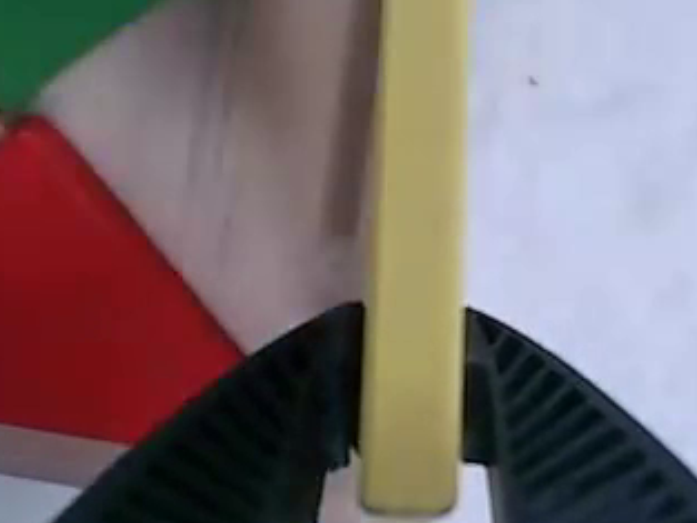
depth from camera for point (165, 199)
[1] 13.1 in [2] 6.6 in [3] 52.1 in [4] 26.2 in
[2] 6.6 in
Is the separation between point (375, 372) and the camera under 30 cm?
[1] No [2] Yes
[2] Yes
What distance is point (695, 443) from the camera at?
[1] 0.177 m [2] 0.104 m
[1] 0.177 m
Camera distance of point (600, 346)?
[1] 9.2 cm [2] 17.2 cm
[2] 17.2 cm
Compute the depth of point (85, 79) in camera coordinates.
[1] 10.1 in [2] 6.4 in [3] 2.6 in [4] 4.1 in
[2] 6.4 in
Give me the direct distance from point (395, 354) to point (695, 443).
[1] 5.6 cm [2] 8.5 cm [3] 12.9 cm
[2] 8.5 cm
